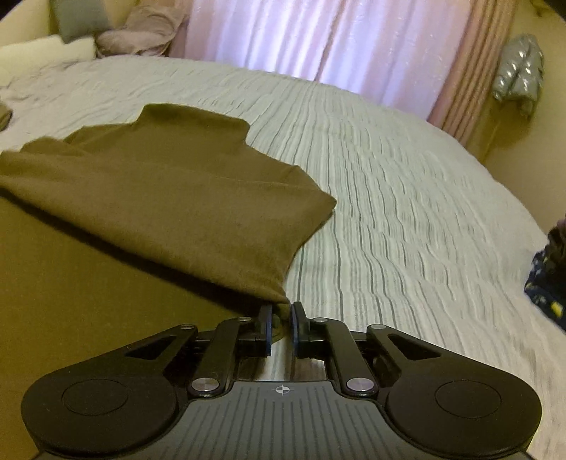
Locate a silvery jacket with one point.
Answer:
[518,70]

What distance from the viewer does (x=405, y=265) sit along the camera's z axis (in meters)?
0.236

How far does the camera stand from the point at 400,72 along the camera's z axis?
51.52 inches

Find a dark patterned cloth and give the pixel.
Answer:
(546,283)

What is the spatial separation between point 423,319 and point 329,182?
204 millimetres

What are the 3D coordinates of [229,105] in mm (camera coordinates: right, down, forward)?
(-112, -288, 478)

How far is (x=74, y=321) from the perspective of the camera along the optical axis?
102 millimetres

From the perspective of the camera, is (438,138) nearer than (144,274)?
No

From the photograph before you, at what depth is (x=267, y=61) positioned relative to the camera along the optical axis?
140.1 centimetres

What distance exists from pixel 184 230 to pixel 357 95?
1159 millimetres

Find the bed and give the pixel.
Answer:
[406,213]

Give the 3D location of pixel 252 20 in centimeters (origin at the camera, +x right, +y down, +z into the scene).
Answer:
(-20.0, -143.2, 120.7)

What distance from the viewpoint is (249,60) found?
1.400 m

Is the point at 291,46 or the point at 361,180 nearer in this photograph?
the point at 361,180

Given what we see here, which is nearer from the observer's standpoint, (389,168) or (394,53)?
(389,168)

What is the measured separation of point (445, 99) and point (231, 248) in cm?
188.6

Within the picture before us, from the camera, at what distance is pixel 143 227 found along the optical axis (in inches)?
5.67

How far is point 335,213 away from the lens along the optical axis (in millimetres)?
269

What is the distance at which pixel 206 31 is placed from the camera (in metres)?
1.250

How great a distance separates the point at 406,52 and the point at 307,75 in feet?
2.234
